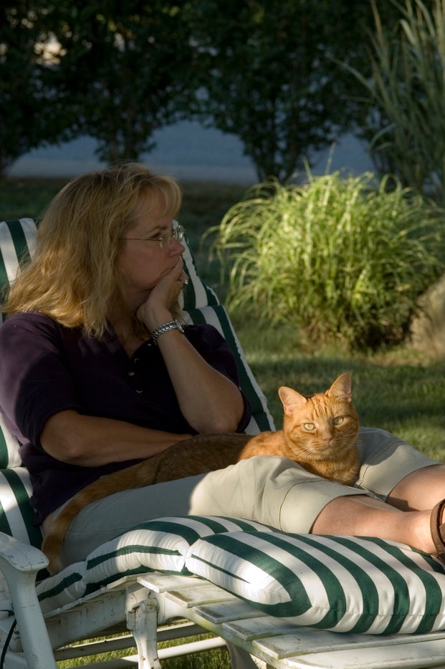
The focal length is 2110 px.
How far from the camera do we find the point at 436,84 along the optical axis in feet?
50.4

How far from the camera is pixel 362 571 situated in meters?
4.11

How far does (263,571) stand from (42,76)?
17770mm

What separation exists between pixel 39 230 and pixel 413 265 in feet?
26.1

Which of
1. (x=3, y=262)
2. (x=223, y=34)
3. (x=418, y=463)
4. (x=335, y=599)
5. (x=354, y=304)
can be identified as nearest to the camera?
(x=335, y=599)

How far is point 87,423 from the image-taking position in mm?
5263

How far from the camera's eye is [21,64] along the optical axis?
2121 cm

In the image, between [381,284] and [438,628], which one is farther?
[381,284]

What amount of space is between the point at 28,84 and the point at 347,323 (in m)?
8.87

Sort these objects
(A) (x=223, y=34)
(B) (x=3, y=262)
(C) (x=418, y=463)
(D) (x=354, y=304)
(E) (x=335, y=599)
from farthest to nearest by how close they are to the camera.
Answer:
(A) (x=223, y=34) → (D) (x=354, y=304) → (B) (x=3, y=262) → (C) (x=418, y=463) → (E) (x=335, y=599)

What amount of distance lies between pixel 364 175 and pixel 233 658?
8.45 metres

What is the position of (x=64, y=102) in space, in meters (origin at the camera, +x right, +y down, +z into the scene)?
(-1.62, -2.38, 21.67)

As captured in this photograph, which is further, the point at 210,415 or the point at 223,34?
the point at 223,34

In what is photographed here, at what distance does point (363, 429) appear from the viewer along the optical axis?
5.77 m

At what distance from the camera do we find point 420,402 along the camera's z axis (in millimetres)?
11310

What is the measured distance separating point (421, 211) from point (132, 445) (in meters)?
8.68

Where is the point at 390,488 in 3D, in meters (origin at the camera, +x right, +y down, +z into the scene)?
(0.41, 0.38, 5.18)

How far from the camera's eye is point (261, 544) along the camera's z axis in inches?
166

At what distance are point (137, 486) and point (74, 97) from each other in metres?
16.7

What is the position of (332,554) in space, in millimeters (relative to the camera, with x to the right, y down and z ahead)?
(218, 436, 4195)

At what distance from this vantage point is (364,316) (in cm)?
1343

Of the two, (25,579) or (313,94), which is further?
(313,94)

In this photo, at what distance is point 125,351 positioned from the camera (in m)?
5.81
